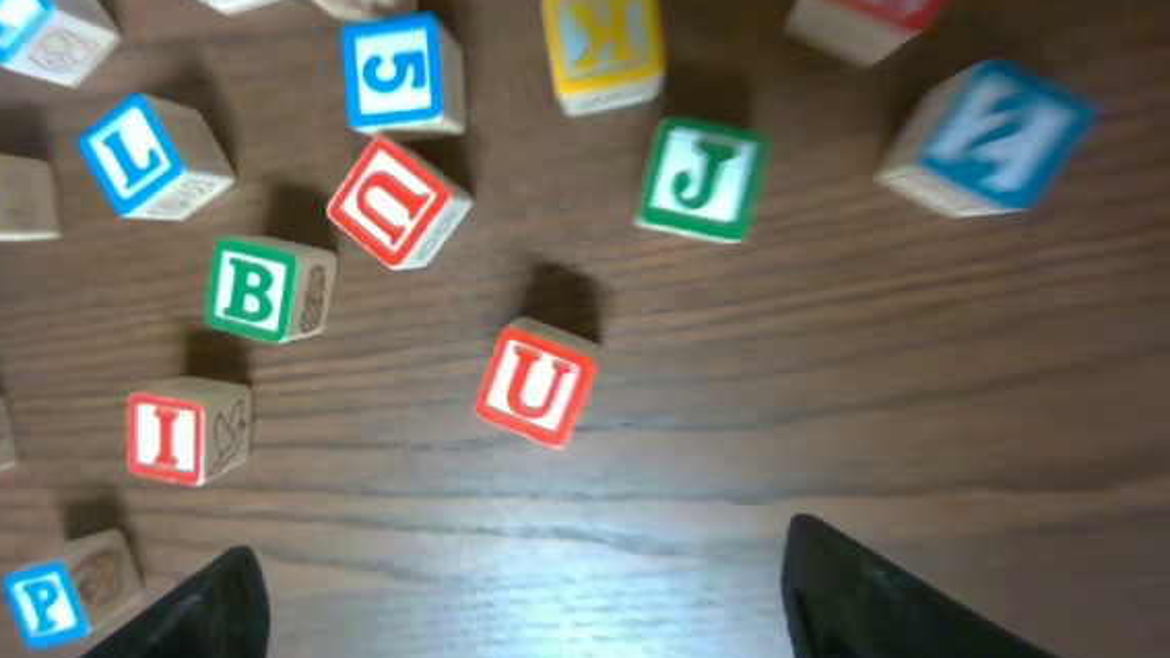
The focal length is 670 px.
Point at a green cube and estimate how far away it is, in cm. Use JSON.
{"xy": [708, 155], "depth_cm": 18.4}
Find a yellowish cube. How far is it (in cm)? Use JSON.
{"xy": [599, 56], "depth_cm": 18.6}
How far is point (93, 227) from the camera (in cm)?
25.8
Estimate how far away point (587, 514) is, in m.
0.237
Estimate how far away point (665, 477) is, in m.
0.230
